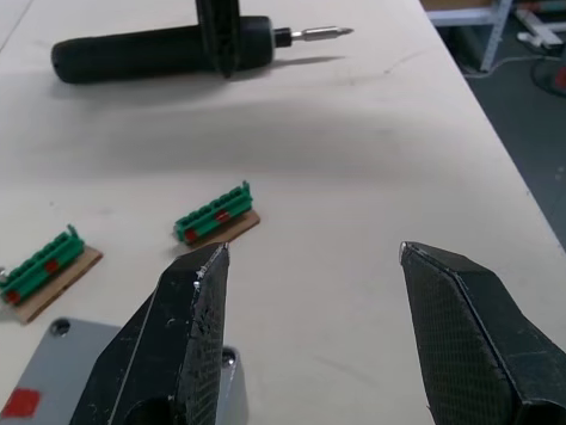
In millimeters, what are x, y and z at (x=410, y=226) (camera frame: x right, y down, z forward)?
(73, 8, 275)

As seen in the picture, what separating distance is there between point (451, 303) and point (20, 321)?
230mm

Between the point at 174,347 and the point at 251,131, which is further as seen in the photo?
the point at 251,131

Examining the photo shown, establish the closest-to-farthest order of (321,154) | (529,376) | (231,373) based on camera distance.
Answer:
(529,376) → (231,373) → (321,154)

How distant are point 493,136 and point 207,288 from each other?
0.31m

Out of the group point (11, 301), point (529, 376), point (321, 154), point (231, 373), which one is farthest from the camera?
point (321, 154)

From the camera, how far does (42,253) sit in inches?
9.43

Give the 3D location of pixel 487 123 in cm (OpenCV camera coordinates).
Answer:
(14.7, -6.4, 34.3)

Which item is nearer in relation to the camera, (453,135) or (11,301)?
(11,301)

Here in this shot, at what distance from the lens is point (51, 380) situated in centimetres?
15.5

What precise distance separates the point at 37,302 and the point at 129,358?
7.96 inches

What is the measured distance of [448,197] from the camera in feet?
0.96

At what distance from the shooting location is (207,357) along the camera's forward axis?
0.07m

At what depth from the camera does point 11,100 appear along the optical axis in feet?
1.21

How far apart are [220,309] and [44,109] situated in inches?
13.19

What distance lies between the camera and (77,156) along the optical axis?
12.56 inches

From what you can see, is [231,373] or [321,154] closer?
[231,373]

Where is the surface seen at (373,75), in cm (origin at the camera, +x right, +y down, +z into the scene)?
(7.3, -11.1, 38.5)

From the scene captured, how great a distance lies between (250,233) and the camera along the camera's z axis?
27.2 cm

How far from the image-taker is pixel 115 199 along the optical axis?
290 mm

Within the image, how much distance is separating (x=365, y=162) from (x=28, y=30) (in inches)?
14.15

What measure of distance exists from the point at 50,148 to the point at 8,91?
96 millimetres

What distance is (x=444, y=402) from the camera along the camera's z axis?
76 mm
